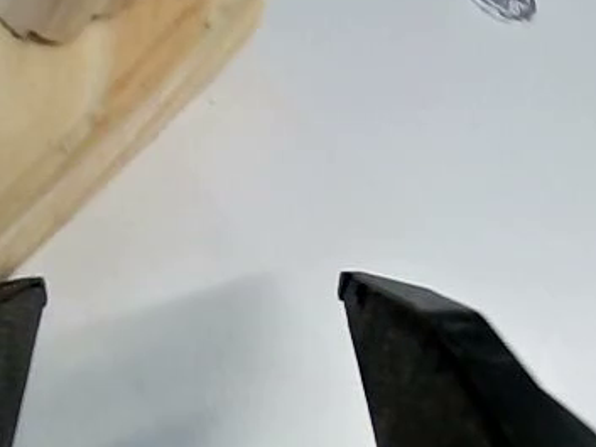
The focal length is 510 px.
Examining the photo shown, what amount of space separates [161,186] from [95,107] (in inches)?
1.10

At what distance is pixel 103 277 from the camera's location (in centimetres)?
10.9

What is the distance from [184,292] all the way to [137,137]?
0.038 metres

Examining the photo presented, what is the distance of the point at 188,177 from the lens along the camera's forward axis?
129 millimetres

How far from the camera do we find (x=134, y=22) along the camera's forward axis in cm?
11.4

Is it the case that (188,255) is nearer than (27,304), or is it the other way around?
(27,304)

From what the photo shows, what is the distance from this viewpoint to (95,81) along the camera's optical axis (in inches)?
4.04

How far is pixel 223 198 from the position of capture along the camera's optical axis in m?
0.134

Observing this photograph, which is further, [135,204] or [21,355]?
[135,204]

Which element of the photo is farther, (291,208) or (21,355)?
(291,208)

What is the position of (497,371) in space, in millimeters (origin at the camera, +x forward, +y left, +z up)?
(68, -24, -18)

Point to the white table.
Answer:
[385, 123]

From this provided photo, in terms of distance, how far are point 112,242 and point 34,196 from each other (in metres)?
0.023

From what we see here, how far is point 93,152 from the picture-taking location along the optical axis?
10.3 cm

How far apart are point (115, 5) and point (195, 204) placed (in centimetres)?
5.0

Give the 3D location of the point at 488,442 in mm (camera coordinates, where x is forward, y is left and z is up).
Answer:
(64, -22, -25)

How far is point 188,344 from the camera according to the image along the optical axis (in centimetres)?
11.6

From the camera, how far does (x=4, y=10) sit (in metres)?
0.092
